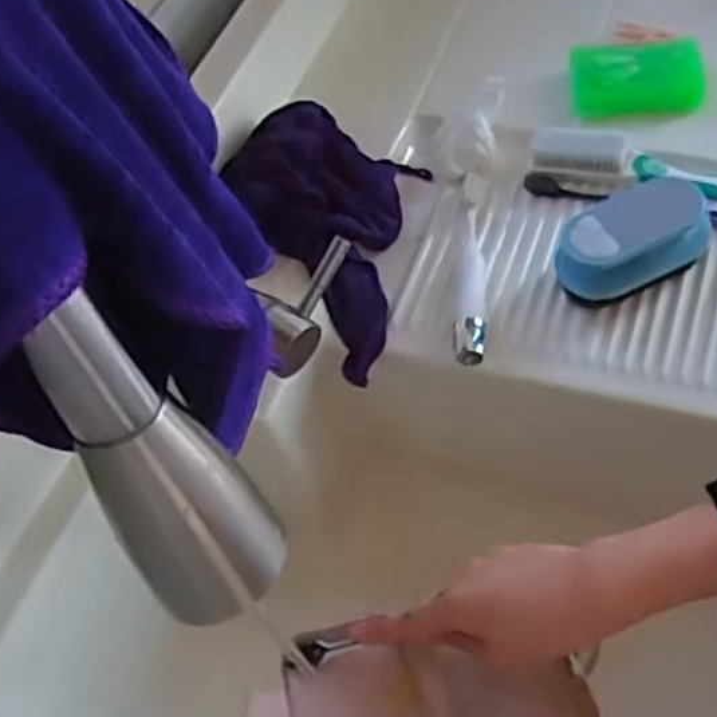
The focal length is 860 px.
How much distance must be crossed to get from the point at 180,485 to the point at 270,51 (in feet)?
3.814

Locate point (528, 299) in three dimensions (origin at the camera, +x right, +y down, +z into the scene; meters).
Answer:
(0.127, -0.044, 0.628)

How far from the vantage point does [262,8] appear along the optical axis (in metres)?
1.276

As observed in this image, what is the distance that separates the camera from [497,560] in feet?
1.607

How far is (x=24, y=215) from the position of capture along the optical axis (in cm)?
22.9

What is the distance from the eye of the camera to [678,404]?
0.554 metres

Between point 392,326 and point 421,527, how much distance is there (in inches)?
7.15

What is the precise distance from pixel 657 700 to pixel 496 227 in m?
0.387

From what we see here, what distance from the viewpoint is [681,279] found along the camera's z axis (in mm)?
596

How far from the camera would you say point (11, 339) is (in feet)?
0.794

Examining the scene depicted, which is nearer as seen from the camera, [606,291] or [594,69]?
[606,291]

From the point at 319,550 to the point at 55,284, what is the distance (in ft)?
1.591

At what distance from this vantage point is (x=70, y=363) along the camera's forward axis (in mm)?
254

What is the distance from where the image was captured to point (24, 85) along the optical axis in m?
0.223

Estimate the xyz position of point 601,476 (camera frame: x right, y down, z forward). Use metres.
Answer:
(0.183, 0.088, 0.632)

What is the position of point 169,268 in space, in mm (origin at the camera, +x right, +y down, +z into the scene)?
(-53, -26, 256)

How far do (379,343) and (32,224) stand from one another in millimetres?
423

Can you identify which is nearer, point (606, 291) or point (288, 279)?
point (606, 291)

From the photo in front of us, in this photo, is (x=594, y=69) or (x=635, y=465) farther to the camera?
(x=594, y=69)

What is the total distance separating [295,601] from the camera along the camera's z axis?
0.672 meters

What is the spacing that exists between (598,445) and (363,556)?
0.215 meters
